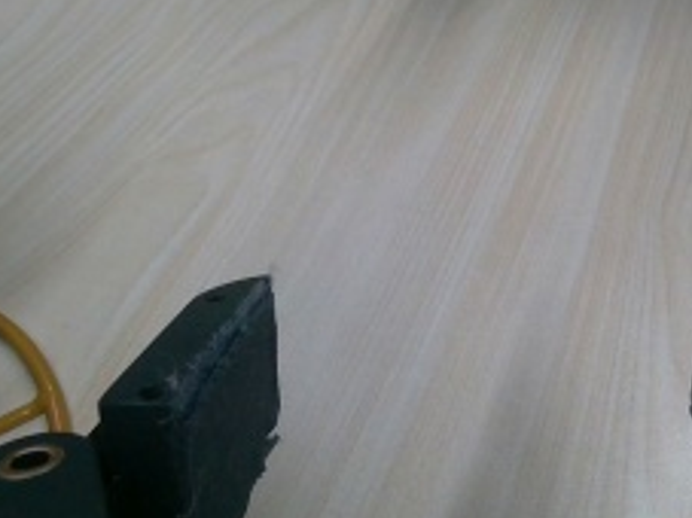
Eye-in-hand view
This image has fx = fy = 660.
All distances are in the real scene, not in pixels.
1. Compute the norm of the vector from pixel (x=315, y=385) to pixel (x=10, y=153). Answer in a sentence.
The segment joining pixel (x=315, y=385) and pixel (x=10, y=153) has a length of 0.147 m.
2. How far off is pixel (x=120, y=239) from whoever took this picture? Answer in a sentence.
Relative to the camera, pixel (x=120, y=239) sits at a depth of 0.220 m.
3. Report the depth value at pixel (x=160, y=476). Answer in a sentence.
From the lens, pixel (x=160, y=476) is about 0.072 m away.
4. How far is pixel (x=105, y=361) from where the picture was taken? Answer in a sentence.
The distance between the lens and pixel (x=105, y=361) is 0.193 m.
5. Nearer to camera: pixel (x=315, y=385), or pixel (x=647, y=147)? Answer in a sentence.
In this photo, of pixel (x=315, y=385) and pixel (x=647, y=147), the one closer to the camera is pixel (x=315, y=385).
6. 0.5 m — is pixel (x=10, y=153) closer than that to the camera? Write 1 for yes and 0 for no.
1
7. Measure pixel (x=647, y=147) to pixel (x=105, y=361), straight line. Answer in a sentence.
In the real scene, pixel (x=647, y=147) and pixel (x=105, y=361) are separated by 0.187 m, point to point.
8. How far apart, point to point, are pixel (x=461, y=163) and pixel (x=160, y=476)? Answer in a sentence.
Pixel (x=461, y=163) and pixel (x=160, y=476) are 0.174 m apart.
